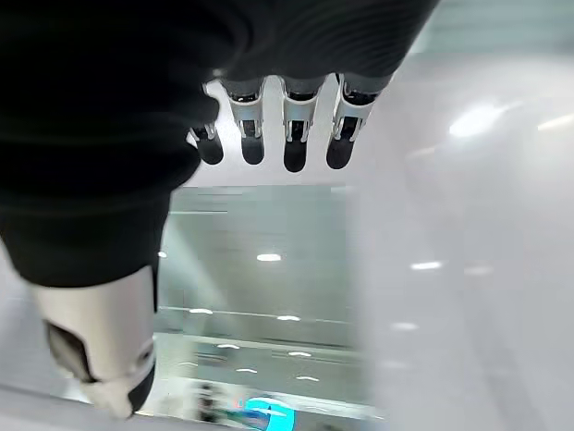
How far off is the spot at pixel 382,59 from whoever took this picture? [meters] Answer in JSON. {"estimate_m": 0.088}
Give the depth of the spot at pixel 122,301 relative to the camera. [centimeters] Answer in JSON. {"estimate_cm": 6.6}
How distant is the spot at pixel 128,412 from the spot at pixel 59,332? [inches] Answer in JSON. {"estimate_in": 1.5}
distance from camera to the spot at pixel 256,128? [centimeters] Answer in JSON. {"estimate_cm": 17.5}
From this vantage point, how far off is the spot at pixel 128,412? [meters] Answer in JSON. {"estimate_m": 0.082}
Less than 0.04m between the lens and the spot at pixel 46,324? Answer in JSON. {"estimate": false}
